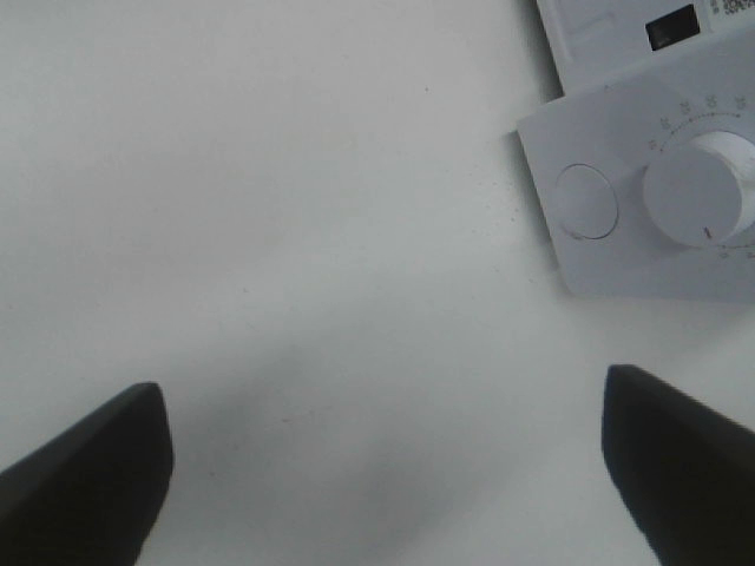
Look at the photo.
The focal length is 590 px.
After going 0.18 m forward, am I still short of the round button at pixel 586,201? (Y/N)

N.

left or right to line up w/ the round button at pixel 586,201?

Right, that's it.

